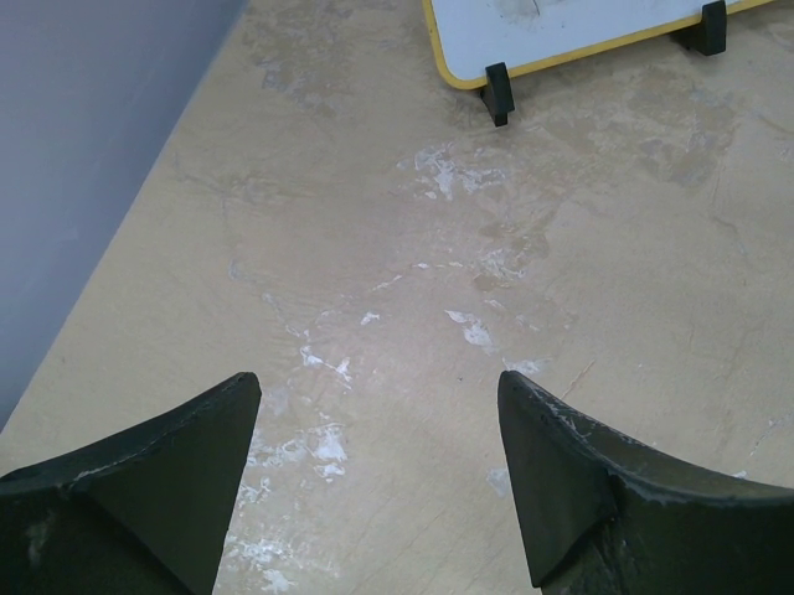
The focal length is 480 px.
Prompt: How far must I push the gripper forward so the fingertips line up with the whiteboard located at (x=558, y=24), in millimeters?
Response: 266mm.

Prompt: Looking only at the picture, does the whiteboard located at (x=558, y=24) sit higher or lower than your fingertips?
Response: Higher.

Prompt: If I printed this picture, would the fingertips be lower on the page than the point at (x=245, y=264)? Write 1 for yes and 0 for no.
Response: 1.

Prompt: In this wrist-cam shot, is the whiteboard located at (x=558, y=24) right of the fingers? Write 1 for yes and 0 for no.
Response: 1

